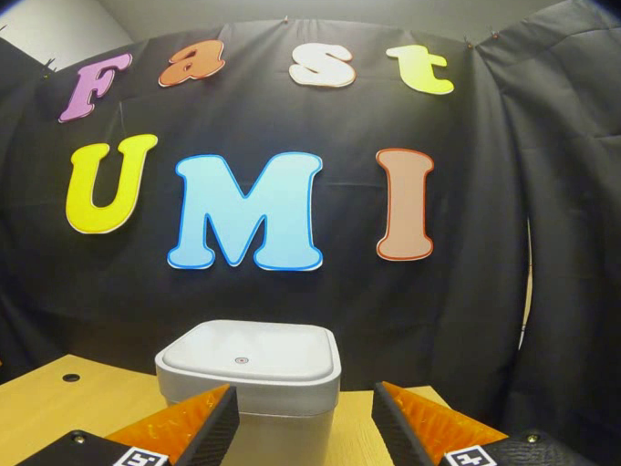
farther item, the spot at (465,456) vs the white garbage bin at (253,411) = the white garbage bin at (253,411)
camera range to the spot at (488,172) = 68.3 cm
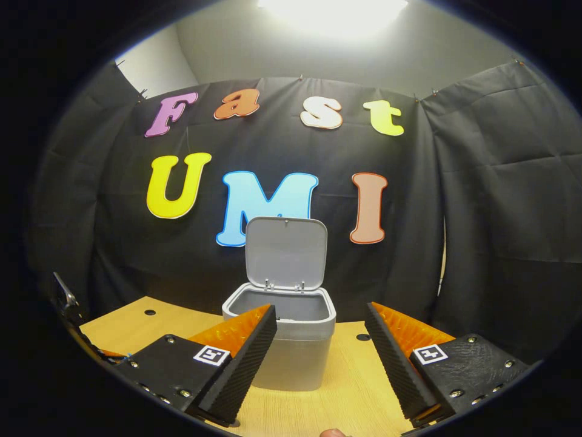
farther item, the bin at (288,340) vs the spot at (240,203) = the spot at (240,203)
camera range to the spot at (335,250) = 71.0 cm
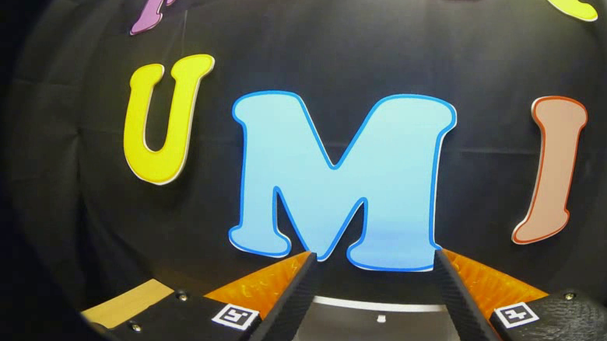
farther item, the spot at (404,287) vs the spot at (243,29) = the spot at (243,29)
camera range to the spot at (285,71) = 38.8 cm
